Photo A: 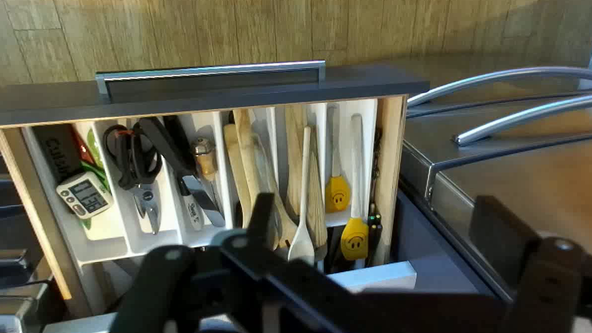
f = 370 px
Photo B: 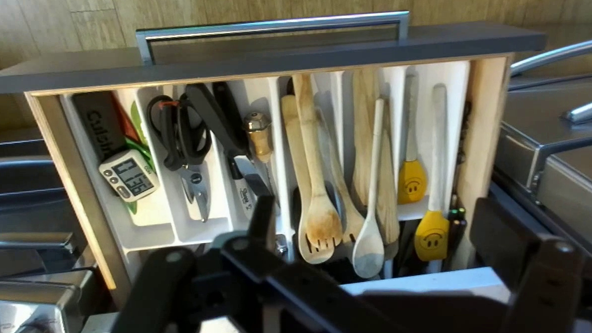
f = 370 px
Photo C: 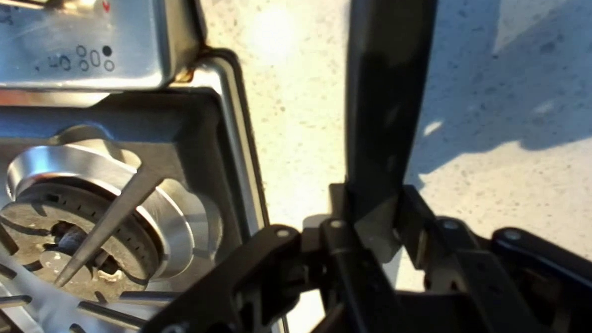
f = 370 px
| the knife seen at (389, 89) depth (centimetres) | 14 |
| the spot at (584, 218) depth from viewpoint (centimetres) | 19 |
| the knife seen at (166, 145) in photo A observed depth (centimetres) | 59 |
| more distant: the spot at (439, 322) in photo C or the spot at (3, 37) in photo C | spot at (3, 37) in photo C |
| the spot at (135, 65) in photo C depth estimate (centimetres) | 15 |
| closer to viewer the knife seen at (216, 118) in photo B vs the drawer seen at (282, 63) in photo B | drawer |
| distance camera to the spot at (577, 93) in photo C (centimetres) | 15 |
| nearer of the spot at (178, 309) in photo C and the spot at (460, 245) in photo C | spot at (178, 309) in photo C |
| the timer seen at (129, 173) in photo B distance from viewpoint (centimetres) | 57 |
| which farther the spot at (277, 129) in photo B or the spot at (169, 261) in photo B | spot at (277, 129) in photo B |
